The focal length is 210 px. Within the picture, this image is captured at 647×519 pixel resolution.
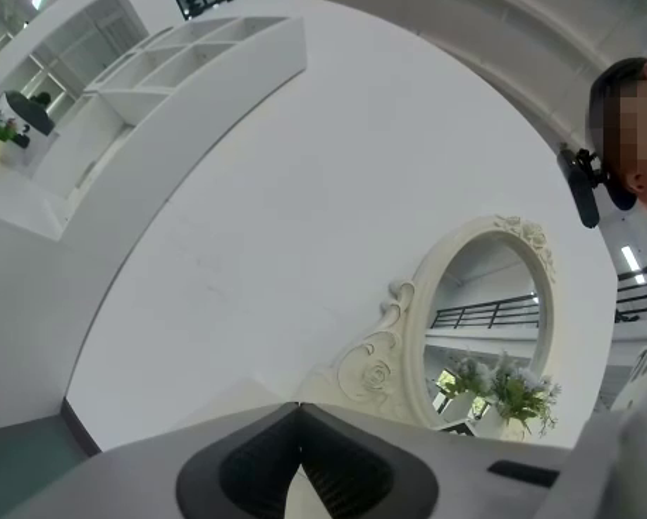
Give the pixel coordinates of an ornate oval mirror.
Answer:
[492, 313]

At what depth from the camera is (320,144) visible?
698mm

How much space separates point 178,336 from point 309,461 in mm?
599

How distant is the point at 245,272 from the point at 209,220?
0.221 m

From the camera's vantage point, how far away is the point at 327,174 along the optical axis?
0.658 metres

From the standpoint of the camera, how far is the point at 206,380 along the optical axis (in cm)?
46.2

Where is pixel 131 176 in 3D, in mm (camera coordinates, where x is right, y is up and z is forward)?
(-543, 270, 478)

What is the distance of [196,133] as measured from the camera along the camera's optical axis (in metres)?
0.615

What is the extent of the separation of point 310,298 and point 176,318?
399mm

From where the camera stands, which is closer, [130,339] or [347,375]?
[347,375]

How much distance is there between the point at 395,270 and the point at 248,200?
18.54 inches

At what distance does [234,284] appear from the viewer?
1.802 ft

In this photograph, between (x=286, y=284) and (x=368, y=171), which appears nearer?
(x=286, y=284)

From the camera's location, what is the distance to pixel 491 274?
22.46 inches

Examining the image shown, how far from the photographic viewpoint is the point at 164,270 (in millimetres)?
564

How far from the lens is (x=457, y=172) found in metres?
0.670

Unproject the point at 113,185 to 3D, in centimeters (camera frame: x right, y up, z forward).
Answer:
(-57.2, 24.0, 43.4)
